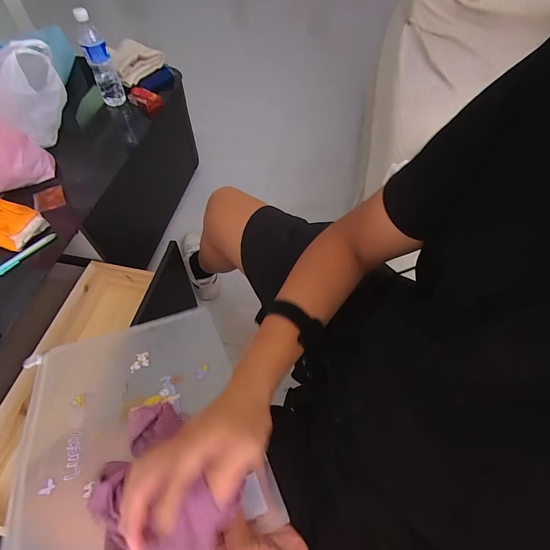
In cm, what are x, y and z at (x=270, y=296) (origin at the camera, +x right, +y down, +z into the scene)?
(-0.9, 4.1, 60.9)

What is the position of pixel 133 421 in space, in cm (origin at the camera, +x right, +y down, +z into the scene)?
(-15.4, 16.0, 35.1)

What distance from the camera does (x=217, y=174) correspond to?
1269 millimetres

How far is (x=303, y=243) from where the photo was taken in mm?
567

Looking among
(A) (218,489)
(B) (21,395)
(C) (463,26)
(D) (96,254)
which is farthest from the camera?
(C) (463,26)

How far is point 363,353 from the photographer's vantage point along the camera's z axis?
1.295 feet

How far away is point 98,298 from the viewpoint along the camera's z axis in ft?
2.680

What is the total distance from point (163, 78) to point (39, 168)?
410 mm

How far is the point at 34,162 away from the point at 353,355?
2.597 ft

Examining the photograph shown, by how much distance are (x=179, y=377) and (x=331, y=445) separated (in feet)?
0.666

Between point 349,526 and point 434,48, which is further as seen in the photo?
point 434,48

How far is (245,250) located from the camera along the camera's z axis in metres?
0.576

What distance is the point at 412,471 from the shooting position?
326mm

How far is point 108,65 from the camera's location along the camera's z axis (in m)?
0.842

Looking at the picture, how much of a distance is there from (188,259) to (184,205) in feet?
1.082

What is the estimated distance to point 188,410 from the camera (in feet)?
1.227

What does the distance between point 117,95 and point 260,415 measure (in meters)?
0.956

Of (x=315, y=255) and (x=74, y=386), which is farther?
(x=74, y=386)

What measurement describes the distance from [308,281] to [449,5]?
1066 millimetres

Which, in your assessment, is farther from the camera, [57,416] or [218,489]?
[57,416]

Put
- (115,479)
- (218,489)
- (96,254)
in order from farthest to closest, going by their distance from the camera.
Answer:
(96,254) > (115,479) > (218,489)

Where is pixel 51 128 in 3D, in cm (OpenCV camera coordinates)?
(-53.7, -35.0, 78.5)

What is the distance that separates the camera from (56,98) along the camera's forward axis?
0.760m
